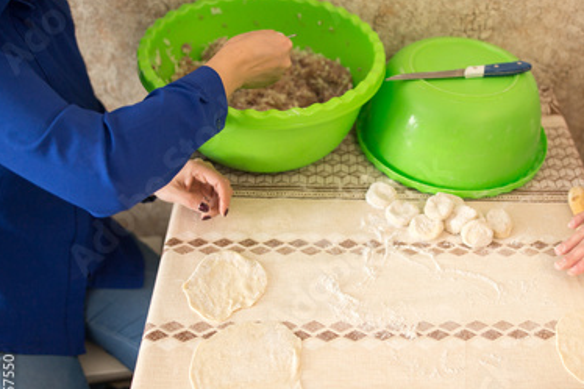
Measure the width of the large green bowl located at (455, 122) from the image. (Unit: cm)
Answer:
approx. 26 cm
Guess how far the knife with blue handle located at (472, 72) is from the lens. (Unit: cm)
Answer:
approx. 112 cm
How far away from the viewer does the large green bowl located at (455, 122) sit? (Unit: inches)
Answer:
approx. 43 in
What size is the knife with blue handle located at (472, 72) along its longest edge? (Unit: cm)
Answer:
approx. 21 cm
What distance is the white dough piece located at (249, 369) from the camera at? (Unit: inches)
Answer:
approx. 36 in
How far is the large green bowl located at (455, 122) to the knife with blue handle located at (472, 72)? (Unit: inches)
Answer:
approx. 4 in
